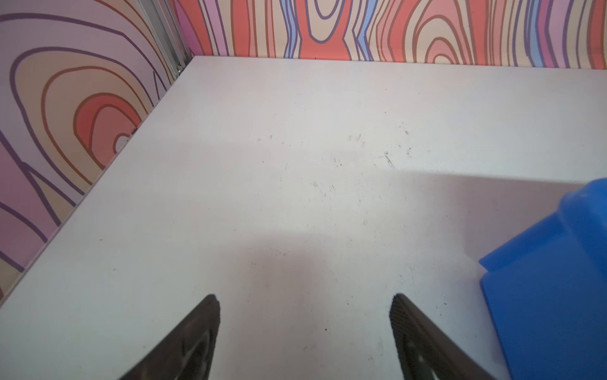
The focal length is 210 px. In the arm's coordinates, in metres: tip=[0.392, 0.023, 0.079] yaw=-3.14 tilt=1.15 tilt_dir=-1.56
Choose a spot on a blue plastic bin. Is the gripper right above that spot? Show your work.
Blue plastic bin: pixel (544, 280)
Going straight down, the gripper lands at: (304, 331)
Offset right in the picture ≈ 0.122 m
Offset up in the picture ≈ 0.013 m
Picture right, in the arm's axes = (cos(yaw), sin(yaw)) = (cos(-3.14), sin(-3.14)) = (-1.000, -0.002)
Picture up, in the arm's axes = (-sin(yaw), cos(yaw)) = (0.002, -1.000)
Move = offset right · picture right + offset up · picture up = 0.122 · (-1.000, -0.002) + 0.013 · (0.002, -1.000) = (-0.122, -0.013) m
New position = tip + move = (0.392, 0.023) + (-0.122, -0.013) = (0.270, 0.010) m
Distance to move = √((-0.122)² + (-0.013)²) = 0.123 m
Lined up (within 0.02 m)? 0.123 ≥ 0.02, so no
